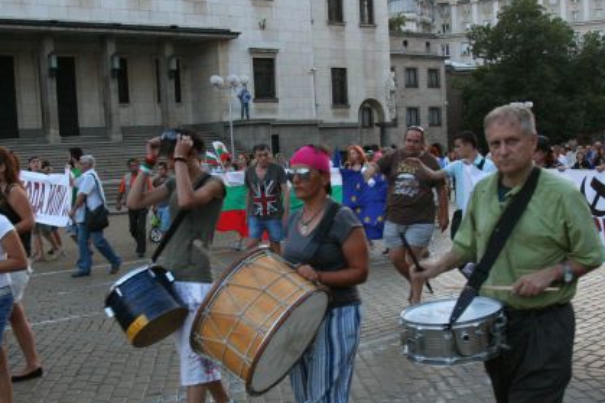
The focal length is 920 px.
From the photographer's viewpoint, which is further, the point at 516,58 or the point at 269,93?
the point at 516,58

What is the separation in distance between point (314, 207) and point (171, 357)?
4133 millimetres

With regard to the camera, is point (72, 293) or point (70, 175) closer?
point (72, 293)

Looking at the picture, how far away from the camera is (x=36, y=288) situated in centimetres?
1365

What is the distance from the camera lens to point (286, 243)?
4887mm

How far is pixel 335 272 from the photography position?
464 cm

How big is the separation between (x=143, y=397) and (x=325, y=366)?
291 centimetres

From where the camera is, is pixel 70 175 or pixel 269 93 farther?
pixel 269 93

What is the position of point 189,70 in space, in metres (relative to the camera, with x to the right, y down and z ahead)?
(-5.33, -6.21, 44.00)

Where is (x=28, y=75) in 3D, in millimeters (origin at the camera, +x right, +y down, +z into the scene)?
(-11567, -5288, 39293)

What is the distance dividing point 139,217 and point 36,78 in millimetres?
24125

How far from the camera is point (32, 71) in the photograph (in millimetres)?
39359

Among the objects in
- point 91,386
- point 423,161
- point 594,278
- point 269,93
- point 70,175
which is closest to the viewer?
point 91,386

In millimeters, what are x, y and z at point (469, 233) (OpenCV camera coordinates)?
(771, 146, 4239)

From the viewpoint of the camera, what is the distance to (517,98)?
73.3 m

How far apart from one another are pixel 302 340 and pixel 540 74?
232 feet

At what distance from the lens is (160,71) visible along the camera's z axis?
41687mm

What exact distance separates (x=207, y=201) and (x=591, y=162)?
22645mm

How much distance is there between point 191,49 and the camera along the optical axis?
43464 mm

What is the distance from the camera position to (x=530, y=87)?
7224 cm

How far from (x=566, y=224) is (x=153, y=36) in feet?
125

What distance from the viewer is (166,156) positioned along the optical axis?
234 inches

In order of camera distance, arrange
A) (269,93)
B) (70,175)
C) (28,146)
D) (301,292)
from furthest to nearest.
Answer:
(269,93), (28,146), (70,175), (301,292)
